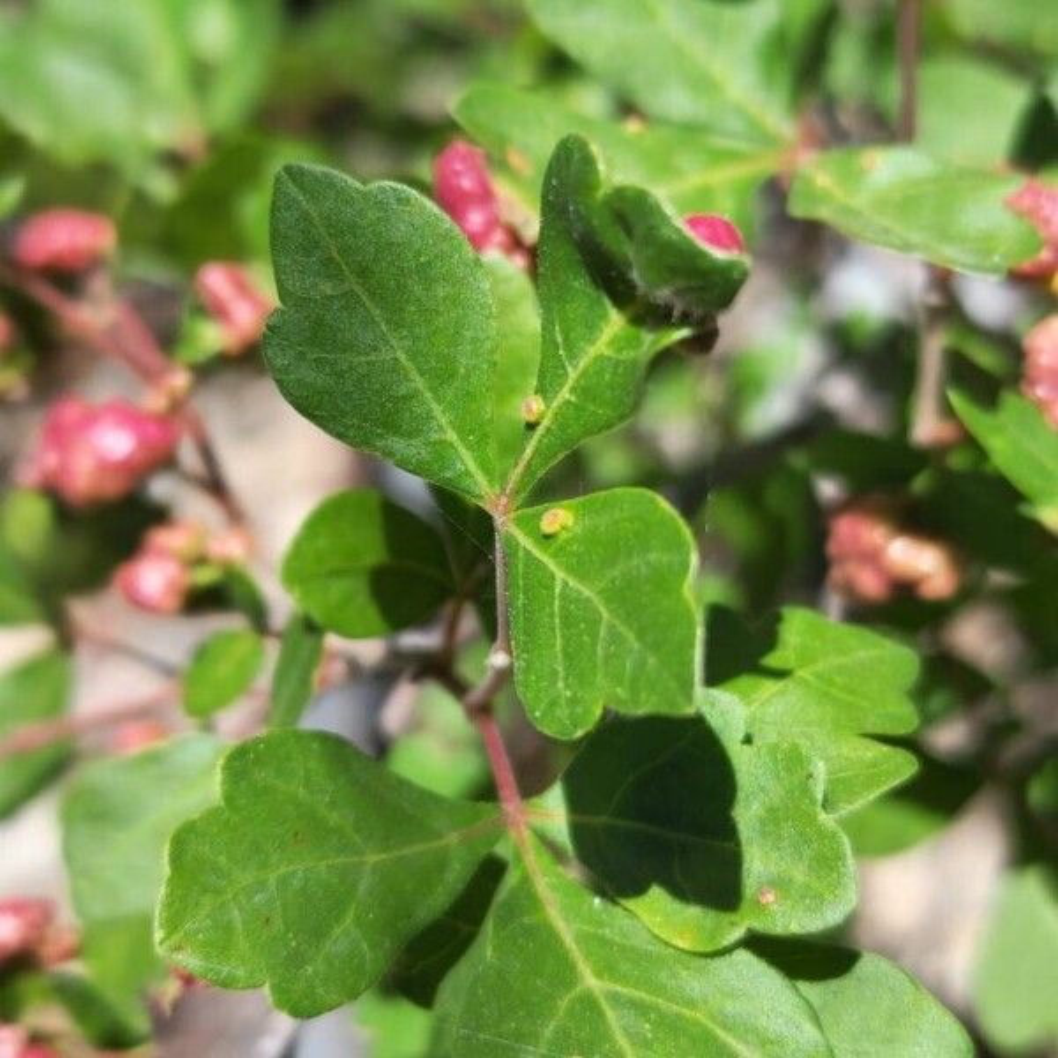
distance camera to the pale green leaf at column 607, row 986 - 139 mm.
the pink fruit at column 97, row 450 tip-to-tip length - 12 mm.
